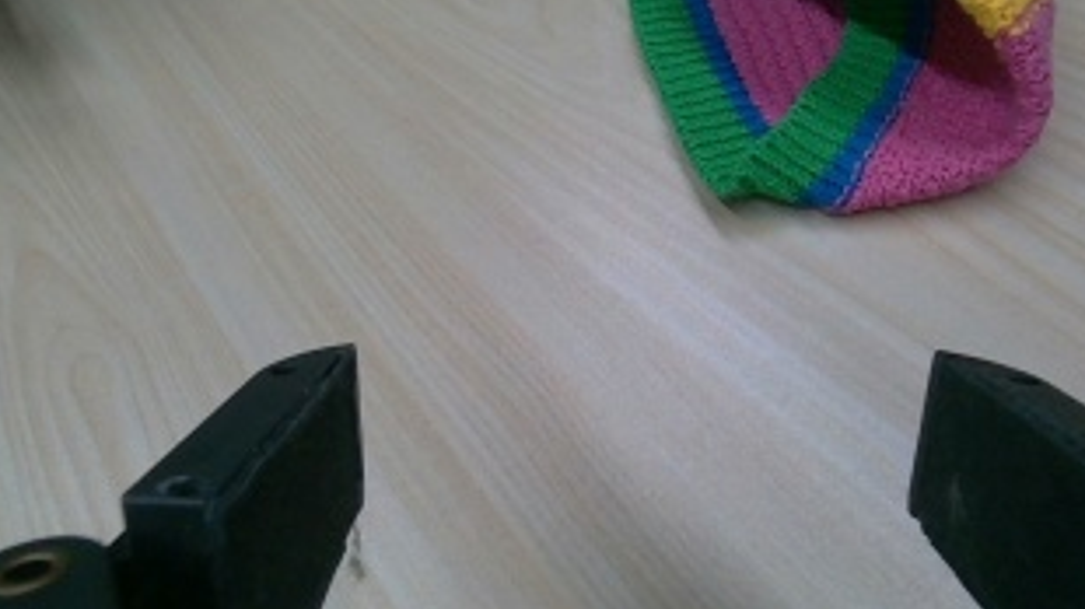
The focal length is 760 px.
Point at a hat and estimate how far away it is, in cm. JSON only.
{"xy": [852, 54], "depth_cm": 19.9}
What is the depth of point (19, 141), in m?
0.258
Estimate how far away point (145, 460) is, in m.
0.181
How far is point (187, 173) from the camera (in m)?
0.233
